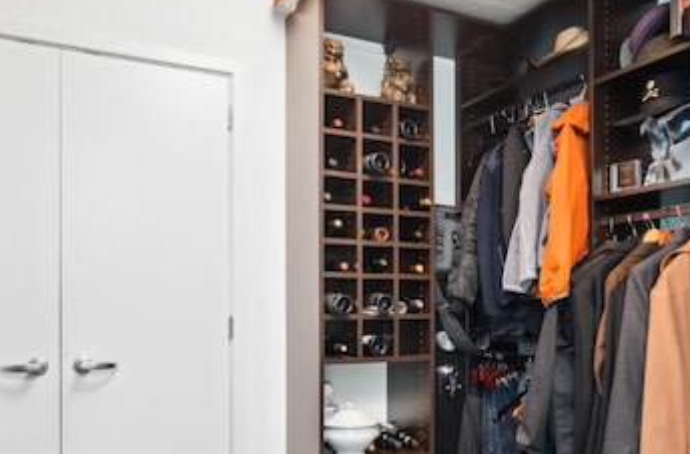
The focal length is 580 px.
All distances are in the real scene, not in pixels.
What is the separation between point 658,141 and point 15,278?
245 centimetres

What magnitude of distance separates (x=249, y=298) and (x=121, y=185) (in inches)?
27.8

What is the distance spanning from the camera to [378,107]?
2.72 metres

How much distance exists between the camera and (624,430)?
5.80 feet

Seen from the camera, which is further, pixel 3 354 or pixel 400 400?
pixel 400 400

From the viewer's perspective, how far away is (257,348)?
2587 millimetres

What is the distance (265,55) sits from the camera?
278 centimetres

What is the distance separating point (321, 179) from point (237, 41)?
0.80 meters

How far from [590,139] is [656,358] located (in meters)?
0.90

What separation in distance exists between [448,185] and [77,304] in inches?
71.3

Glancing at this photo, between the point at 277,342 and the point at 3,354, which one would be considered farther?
the point at 277,342

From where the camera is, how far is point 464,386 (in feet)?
8.68

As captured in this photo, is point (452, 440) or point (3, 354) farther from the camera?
point (452, 440)

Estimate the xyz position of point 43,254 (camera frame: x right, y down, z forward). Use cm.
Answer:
(-115, 11, 224)

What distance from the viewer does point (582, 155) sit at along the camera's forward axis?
2.31 metres

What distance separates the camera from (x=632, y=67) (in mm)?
2169

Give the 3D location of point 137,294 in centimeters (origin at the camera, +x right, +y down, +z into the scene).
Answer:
(-85, 28, 238)

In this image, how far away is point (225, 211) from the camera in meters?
2.58

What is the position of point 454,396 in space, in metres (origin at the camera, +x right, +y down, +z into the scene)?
(0.51, 0.79, 2.62)

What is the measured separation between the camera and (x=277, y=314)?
265 cm

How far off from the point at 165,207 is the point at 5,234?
0.60 meters
